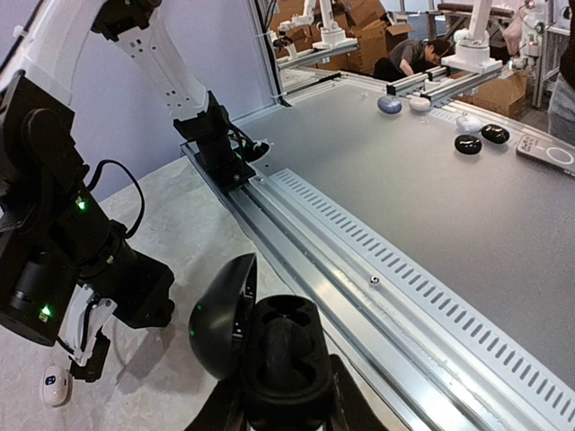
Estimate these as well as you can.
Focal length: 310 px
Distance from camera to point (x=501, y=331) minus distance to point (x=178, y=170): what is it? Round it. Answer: -41 cm
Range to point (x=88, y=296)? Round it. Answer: 24 cm
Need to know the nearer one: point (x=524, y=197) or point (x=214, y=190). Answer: Point (x=524, y=197)
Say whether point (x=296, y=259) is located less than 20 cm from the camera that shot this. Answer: No
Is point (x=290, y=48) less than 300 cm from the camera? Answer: Yes
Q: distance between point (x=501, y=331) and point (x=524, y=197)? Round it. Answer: 22 cm
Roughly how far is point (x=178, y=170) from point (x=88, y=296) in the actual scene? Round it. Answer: 44 cm
